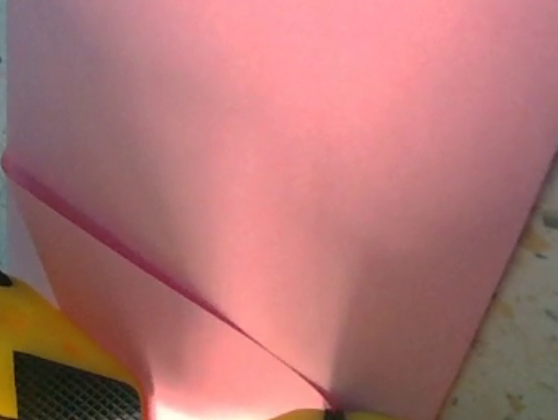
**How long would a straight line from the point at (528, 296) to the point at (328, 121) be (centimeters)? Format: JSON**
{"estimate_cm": 3.1}

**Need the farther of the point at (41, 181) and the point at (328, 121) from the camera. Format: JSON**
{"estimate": "point at (41, 181)"}

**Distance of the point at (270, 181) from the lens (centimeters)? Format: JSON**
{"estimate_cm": 8.7}

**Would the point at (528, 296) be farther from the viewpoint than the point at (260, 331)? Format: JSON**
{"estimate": false}

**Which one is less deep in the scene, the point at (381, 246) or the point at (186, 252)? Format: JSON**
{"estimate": "point at (381, 246)"}

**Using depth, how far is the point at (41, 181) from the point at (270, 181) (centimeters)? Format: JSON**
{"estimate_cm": 5.7}

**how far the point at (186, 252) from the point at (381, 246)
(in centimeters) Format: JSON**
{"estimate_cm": 3.6}

